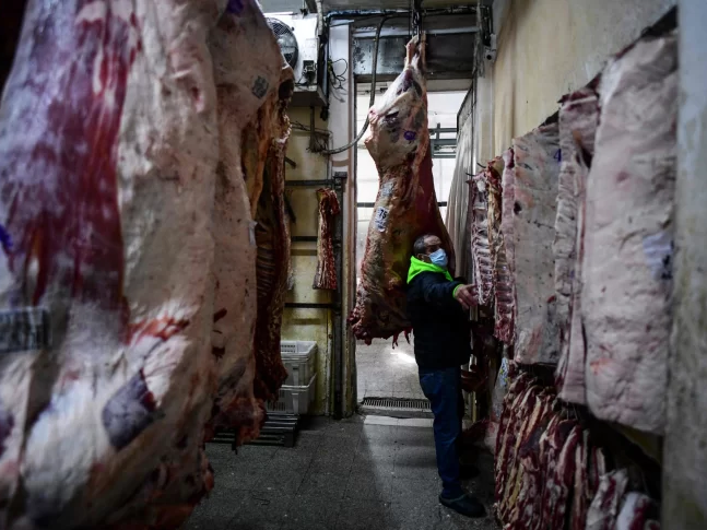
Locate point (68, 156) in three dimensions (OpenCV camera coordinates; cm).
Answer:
(-57, -22, 92)

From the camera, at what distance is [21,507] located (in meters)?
0.79

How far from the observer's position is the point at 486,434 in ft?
10.8

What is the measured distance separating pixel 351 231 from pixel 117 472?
3532 mm

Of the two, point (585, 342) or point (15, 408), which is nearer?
point (15, 408)

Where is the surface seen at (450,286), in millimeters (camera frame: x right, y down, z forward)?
(574, 129, 2761)

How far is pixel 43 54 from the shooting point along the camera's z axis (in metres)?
0.95

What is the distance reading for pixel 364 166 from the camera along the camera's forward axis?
8.49m

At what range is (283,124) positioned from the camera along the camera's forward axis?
6.26 ft

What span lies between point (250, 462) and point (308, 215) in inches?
83.4

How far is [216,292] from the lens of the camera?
122 centimetres

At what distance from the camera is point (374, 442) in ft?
12.3

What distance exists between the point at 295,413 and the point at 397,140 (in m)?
2.35

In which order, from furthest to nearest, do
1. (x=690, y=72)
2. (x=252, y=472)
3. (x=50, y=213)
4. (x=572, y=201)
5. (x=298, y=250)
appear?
1. (x=298, y=250)
2. (x=252, y=472)
3. (x=572, y=201)
4. (x=50, y=213)
5. (x=690, y=72)

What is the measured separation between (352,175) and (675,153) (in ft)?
11.8

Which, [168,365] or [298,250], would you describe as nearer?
[168,365]

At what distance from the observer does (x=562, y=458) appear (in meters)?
1.30

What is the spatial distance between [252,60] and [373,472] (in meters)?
2.80

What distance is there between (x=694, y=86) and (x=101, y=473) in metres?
1.19

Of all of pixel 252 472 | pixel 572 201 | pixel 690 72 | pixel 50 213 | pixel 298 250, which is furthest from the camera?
pixel 298 250

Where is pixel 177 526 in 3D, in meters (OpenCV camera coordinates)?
(-0.44, 0.65, 1.15)

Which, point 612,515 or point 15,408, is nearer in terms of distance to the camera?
point 15,408

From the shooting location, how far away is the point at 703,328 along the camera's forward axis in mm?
742
